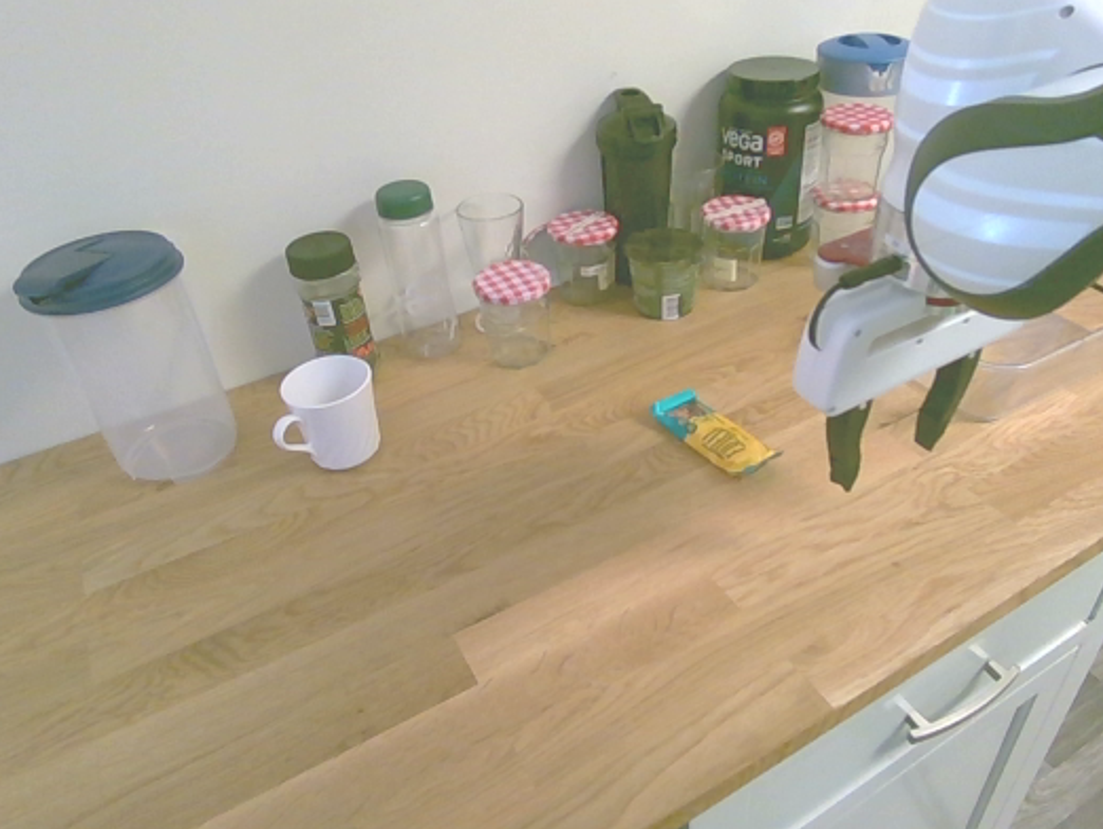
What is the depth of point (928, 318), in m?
0.542
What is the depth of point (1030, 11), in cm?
41.0
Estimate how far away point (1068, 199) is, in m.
0.336
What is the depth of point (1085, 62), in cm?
40.8
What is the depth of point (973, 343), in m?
0.580
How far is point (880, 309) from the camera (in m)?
0.507
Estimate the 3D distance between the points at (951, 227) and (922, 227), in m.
0.018
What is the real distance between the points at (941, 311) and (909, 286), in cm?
4.9
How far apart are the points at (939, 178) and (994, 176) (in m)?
0.026
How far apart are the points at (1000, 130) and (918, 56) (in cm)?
12.8
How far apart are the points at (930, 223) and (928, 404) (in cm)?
29.2
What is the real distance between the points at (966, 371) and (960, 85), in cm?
24.1
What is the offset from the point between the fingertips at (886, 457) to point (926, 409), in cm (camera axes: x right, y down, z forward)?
3.1, -3.8, 0.0
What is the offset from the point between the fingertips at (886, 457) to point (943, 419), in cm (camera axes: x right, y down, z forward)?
4.0, -3.0, -1.0
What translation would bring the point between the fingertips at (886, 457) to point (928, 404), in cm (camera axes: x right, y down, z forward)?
3.1, -4.1, -0.3
